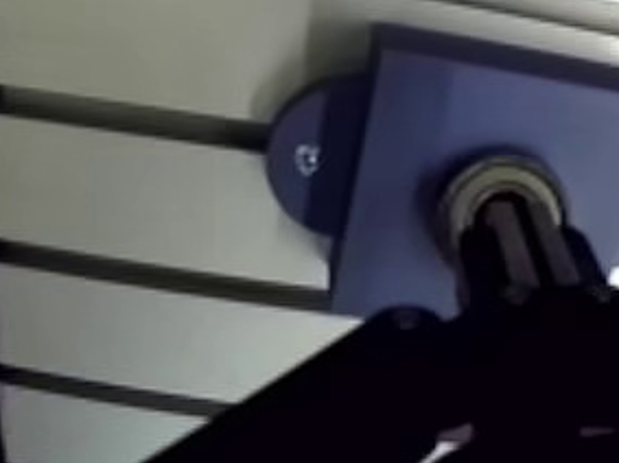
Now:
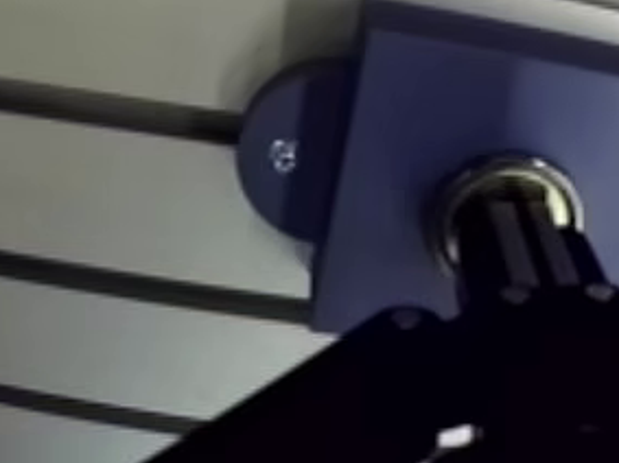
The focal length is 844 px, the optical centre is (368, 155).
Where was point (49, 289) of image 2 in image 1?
[94, 283]
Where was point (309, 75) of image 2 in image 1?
[329, 90]
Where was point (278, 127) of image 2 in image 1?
[302, 136]
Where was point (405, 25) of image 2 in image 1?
[412, 47]
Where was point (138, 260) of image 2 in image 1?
[176, 256]
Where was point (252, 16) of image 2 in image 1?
[279, 39]
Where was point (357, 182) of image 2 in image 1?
[372, 182]
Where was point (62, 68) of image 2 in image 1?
[111, 85]
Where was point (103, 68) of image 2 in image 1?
[148, 85]
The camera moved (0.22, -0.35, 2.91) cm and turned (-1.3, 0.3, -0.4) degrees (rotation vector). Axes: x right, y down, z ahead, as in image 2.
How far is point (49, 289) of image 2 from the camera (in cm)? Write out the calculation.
Same point in image 1: (94, 283)
Lens distortion: too large to triangulate
Depth by eye ≈ 21.6 cm
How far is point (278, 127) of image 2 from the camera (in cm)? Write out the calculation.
Same point in image 1: (302, 136)
Lens distortion: small
With the camera's turn undone = (302, 136) rotated by (1.3, -0.3, 0.4) degrees = (298, 116)
Disparity in x = 298 - 278 = 20 px
Pixels from centre = 298 - 368 = -70 px
Depth = (focal length · move right - pixels from centre · move ahead) / disparity = (844 · 0.22 - (-70) · 2.91) / 20 = (185.68 - (-203.7)) / 20 = 389.38 / 20 = 19.5 cm
